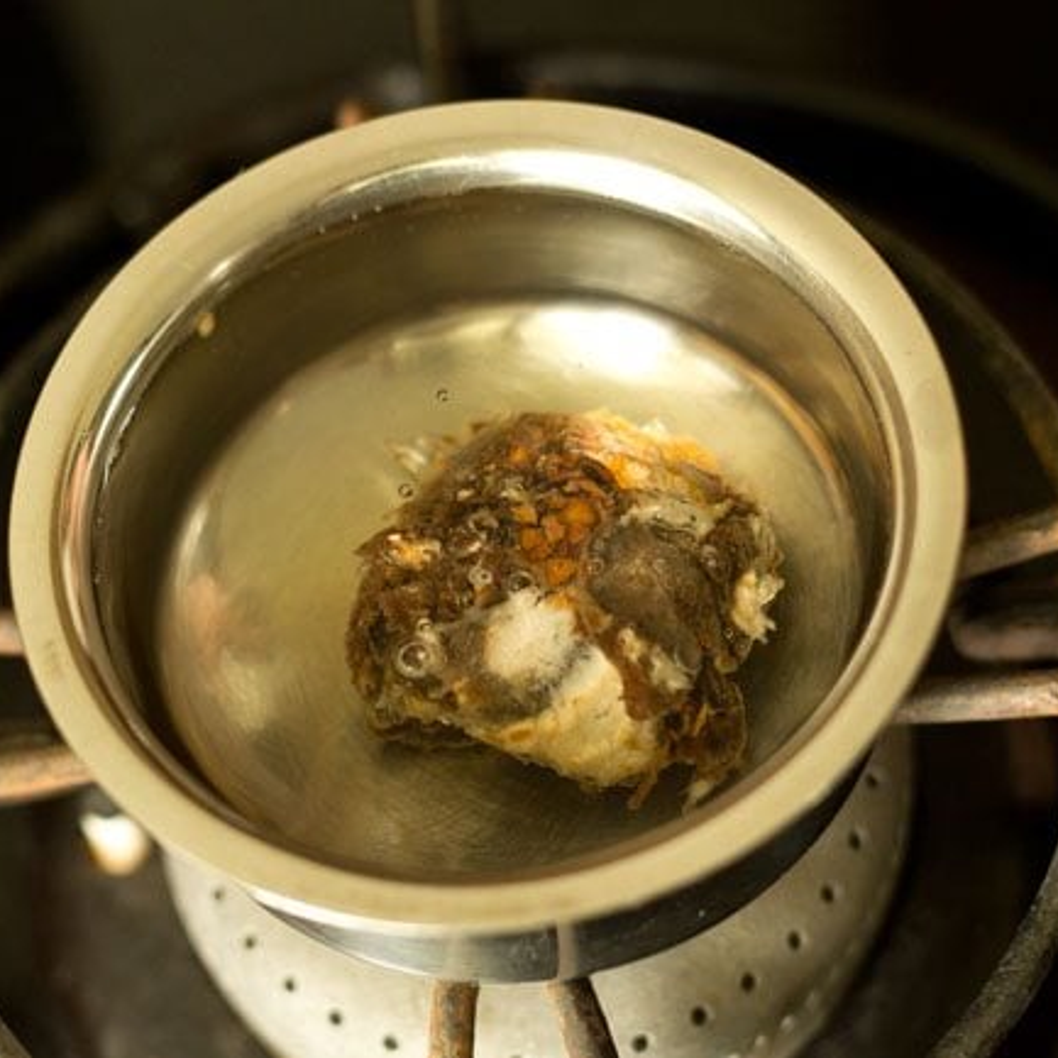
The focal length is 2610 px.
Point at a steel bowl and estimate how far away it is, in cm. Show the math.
Location: (340, 426)
Opposite edges: (40, 682), (927, 331)
Apparent size = sqrt((927 - 40)^2 + (682 - 331)^2) = 954 px
Real size: about 13.4 cm
Depth = focal length * real size / apparent size = 2610 * 13.4 / 954 = 36.7 cm
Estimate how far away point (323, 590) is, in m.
0.380
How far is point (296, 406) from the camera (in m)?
0.397
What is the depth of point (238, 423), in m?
0.392
